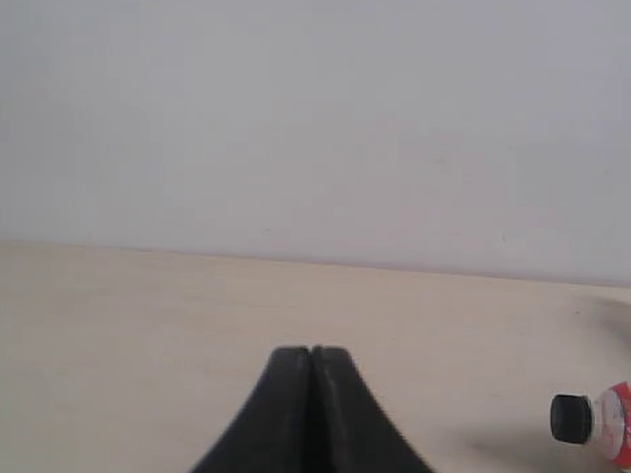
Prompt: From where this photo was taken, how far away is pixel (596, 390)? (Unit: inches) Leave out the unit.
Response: 21.3

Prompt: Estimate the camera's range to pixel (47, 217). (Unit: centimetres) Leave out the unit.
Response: 70.8

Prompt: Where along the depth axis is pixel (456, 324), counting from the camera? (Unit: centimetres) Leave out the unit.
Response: 62.1

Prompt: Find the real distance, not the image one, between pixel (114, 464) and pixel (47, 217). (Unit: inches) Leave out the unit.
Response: 14.3

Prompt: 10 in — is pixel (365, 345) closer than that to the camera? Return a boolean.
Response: False

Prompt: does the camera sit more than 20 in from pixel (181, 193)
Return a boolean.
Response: True

